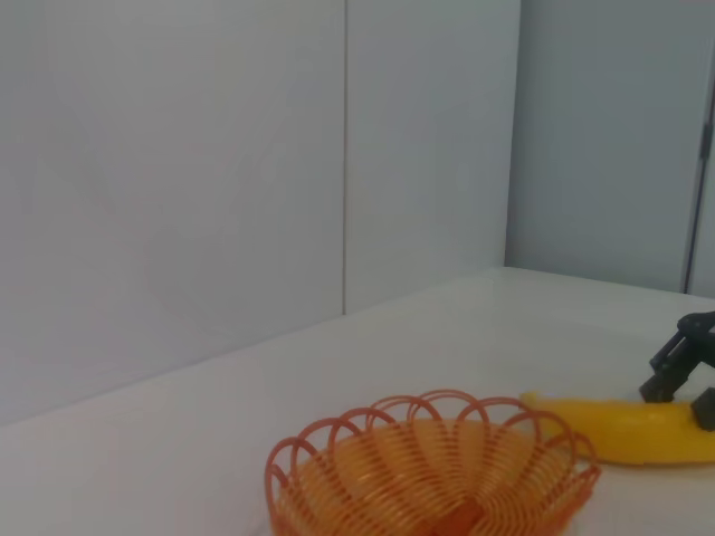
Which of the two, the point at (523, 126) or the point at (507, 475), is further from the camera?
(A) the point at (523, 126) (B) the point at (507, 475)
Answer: (A) the point at (523, 126)
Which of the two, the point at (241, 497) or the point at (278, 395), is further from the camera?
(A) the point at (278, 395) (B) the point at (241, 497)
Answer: (A) the point at (278, 395)
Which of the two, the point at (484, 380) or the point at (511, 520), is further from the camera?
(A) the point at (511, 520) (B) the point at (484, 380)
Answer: (B) the point at (484, 380)
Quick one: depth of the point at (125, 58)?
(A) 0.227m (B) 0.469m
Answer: (B) 0.469m
